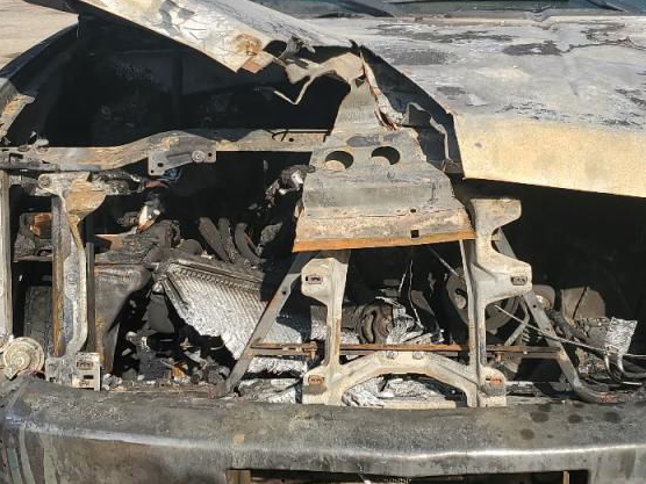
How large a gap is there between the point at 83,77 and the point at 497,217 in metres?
1.60

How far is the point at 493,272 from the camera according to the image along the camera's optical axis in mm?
2223

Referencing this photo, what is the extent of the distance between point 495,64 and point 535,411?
88cm

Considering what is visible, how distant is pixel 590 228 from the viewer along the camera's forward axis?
2.79m

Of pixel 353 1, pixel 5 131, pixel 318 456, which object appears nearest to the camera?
pixel 318 456

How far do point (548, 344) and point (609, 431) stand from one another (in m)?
0.39

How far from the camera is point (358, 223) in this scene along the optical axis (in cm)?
210

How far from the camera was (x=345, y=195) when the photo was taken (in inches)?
85.0

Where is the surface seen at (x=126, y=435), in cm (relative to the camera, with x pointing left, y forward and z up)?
(39, 208, -38)

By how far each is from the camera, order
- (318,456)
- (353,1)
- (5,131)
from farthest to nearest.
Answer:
(353,1) → (5,131) → (318,456)

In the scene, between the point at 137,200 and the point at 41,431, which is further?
the point at 137,200

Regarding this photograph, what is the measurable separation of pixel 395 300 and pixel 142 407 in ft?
2.77

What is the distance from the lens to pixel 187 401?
2168mm

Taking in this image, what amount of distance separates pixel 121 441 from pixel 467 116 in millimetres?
965

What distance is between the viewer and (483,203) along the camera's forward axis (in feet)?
7.46

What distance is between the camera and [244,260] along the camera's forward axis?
301 centimetres

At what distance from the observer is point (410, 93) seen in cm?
242

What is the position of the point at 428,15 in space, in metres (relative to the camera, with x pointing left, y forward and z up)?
(-0.32, 3.14, 0.70)

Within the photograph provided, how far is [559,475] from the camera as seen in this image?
2132 mm

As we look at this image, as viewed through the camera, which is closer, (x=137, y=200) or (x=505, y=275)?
(x=505, y=275)

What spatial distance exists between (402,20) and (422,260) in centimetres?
80

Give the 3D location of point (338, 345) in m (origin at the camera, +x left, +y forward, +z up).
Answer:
(-0.04, 2.26, -0.23)

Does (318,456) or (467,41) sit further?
(467,41)
